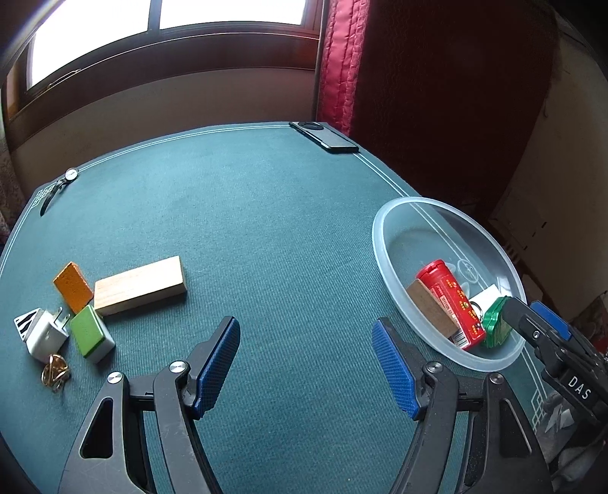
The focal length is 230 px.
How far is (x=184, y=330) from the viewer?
0.16 meters

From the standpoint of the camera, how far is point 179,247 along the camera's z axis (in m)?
0.20

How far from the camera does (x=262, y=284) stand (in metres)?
0.20

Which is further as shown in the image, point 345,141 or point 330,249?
point 345,141

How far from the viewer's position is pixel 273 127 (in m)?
0.45

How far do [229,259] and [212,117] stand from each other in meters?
0.53

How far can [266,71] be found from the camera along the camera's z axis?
0.49 m

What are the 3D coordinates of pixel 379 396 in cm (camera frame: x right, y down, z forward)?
(5.5, 10.3, 14.6)

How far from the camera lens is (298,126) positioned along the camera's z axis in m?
0.45

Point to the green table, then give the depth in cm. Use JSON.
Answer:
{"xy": [266, 228], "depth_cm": 23.8}

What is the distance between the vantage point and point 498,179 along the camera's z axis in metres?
1.07

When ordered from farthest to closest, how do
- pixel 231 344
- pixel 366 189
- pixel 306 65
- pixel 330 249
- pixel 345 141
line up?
pixel 306 65 → pixel 345 141 → pixel 366 189 → pixel 330 249 → pixel 231 344

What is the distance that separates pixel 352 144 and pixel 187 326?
16.65 inches

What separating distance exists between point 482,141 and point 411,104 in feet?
1.85

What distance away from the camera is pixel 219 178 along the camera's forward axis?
0.29m

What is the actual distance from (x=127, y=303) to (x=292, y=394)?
0.484 ft

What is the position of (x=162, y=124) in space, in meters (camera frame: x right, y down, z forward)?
(-0.384, -0.359, 0.468)

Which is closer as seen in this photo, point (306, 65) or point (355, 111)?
point (355, 111)
